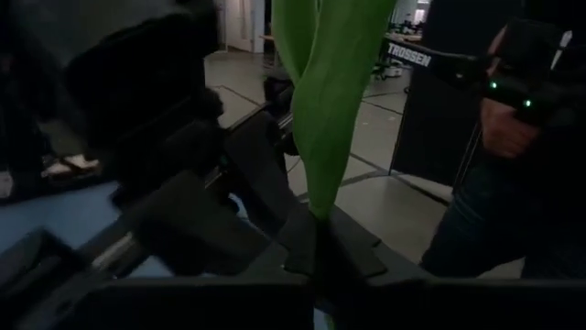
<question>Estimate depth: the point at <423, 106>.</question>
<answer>2.092 m.</answer>
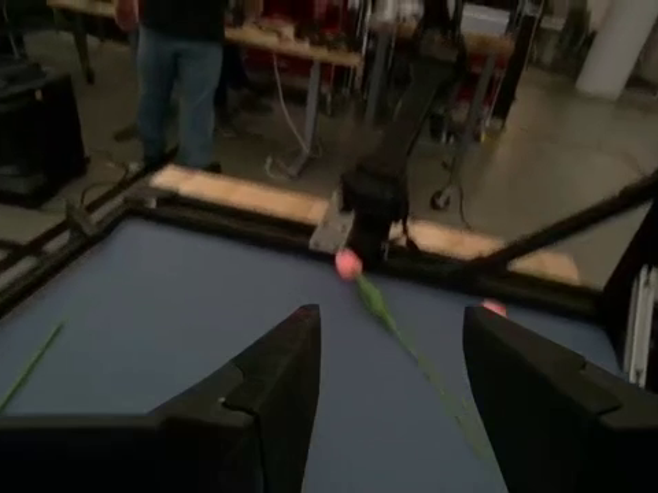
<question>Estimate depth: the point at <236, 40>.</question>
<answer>2.507 m.</answer>
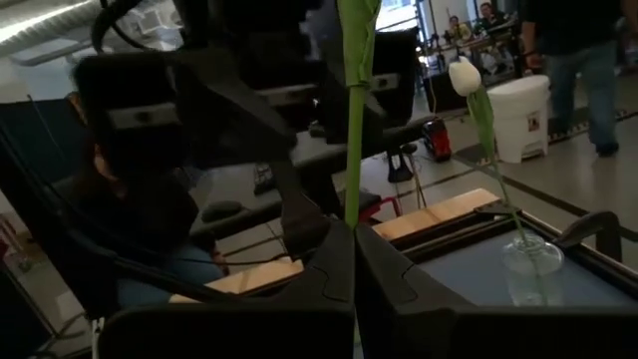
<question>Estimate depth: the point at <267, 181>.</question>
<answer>1.027 m.</answer>
